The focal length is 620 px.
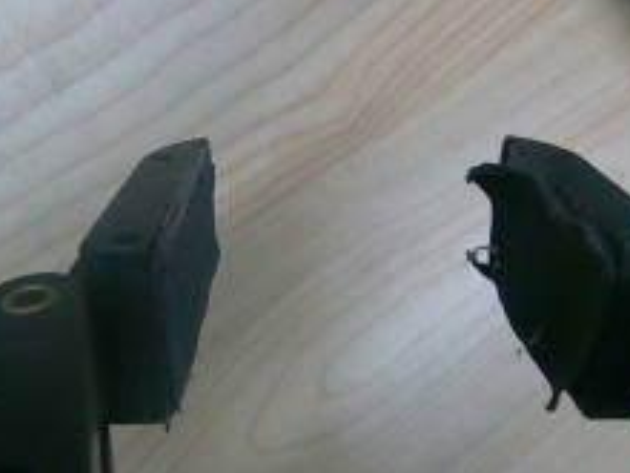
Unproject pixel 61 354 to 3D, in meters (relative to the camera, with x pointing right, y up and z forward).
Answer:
(-0.027, -0.012, 0.066)

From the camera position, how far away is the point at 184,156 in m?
0.104

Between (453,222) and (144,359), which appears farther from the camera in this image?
(453,222)

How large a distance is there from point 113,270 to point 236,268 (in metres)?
0.080

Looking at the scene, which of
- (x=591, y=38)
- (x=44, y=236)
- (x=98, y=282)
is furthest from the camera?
(x=591, y=38)

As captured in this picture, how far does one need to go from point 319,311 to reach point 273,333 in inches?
0.51

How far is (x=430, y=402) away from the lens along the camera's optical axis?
0.534 feet

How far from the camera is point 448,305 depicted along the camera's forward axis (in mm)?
165

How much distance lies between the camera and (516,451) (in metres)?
0.165

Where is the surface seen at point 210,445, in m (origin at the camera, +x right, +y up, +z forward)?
(-0.025, -0.051, 0.153)

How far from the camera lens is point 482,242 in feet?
0.548

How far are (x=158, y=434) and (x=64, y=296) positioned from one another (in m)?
0.087

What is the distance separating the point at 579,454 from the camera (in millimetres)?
168

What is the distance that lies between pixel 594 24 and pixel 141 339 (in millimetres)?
161

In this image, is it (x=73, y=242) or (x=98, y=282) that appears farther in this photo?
(x=73, y=242)

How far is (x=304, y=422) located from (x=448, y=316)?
46mm

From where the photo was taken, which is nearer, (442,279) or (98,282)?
(98,282)

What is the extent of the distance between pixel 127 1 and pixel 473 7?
9.5 cm

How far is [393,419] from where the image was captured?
0.528 feet

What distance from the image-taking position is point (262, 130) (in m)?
0.160

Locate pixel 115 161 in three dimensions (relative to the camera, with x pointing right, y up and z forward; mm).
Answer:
(-50, 19, 154)

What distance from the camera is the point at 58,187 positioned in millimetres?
151

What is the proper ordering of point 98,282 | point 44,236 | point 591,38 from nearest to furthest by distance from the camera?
point 98,282, point 44,236, point 591,38
